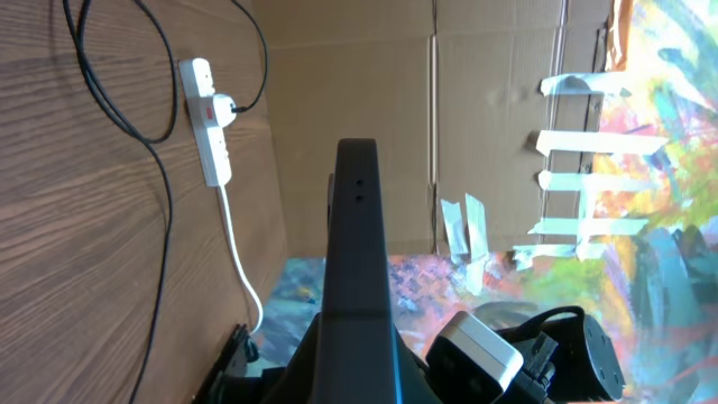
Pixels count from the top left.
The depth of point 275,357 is 124.7 centimetres.
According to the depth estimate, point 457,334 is 19.9 centimetres from the camera.
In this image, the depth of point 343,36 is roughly 91.2 centimetres.
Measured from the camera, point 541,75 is 91.5 centimetres away.
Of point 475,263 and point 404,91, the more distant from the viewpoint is point 475,263.
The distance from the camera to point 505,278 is 110.5 centimetres.
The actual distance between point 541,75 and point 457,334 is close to 91.1 centimetres.
